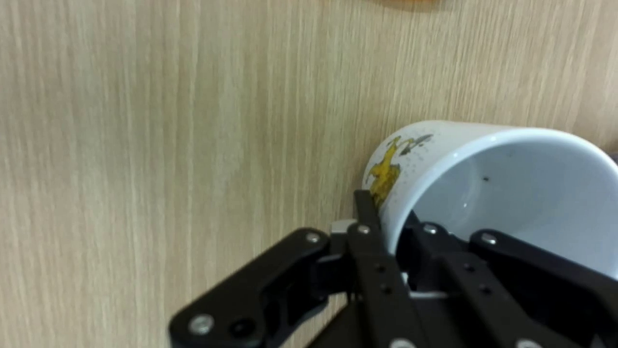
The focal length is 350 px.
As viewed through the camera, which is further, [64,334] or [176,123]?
[64,334]

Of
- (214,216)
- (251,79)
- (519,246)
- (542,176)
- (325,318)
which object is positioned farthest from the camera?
(325,318)

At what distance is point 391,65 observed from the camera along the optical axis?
0.198 m

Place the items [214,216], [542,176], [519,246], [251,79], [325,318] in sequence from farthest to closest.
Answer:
[325,318] → [214,216] → [251,79] → [542,176] → [519,246]

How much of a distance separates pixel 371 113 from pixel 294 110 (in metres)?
0.045

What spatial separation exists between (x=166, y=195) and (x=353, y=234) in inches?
5.25

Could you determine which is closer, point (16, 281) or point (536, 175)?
point (536, 175)

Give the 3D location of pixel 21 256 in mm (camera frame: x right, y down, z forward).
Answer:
(-177, 49, 216)

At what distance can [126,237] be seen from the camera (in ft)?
0.712

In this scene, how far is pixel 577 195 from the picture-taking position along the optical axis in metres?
0.147

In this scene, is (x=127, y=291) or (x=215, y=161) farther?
(x=127, y=291)

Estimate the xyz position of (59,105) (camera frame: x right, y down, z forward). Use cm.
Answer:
(-13.7, -3.8, 19.2)

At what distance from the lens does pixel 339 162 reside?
0.213 meters

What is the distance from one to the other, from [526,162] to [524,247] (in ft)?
0.221

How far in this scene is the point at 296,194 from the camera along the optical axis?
0.217 m

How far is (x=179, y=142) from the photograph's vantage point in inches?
7.98

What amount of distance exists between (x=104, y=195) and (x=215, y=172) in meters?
0.066

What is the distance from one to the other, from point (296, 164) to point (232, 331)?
0.440ft

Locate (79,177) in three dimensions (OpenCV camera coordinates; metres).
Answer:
(-0.134, 0.001, 0.205)

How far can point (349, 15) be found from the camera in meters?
0.189

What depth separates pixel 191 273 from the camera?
0.745 feet

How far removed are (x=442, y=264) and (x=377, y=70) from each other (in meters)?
0.129

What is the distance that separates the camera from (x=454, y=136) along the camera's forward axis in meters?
0.132
